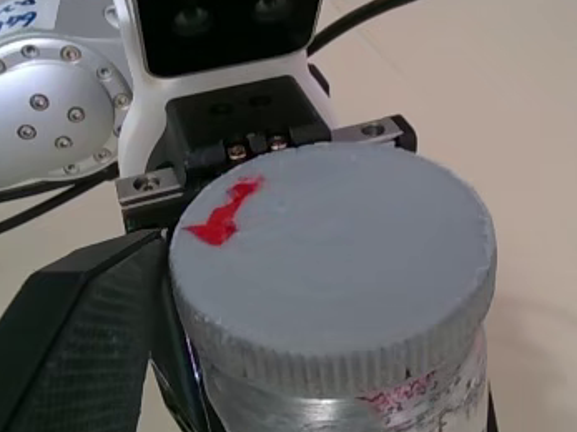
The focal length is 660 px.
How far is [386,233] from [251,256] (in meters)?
0.020

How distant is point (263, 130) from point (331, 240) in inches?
2.75

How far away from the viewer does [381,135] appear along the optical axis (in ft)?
0.570

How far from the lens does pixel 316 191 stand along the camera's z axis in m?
0.106

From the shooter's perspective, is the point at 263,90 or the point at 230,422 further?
the point at 263,90

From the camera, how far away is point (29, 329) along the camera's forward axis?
71mm

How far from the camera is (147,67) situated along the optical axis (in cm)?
15.6

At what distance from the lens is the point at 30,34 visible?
211 millimetres

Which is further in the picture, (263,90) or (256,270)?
(263,90)

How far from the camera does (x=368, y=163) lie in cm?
11.0

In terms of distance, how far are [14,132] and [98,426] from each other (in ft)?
0.542

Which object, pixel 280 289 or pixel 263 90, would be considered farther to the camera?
pixel 263 90

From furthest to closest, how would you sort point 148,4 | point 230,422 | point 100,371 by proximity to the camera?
point 148,4 → point 230,422 → point 100,371

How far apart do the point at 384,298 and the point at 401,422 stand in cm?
1.8

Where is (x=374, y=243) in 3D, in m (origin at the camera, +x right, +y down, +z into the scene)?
(0.013, 0.004, 0.095)

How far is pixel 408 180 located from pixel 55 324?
58mm

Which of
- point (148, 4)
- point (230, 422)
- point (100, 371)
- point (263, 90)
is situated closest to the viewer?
point (100, 371)

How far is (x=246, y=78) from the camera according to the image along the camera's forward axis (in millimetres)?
173

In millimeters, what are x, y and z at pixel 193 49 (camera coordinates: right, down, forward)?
(-22, -39, 154)

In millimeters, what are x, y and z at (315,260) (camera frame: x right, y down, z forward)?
(4, 6, 93)

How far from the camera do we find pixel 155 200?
0.157 m

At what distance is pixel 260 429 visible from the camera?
0.310 feet

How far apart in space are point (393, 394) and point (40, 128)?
17.2 centimetres
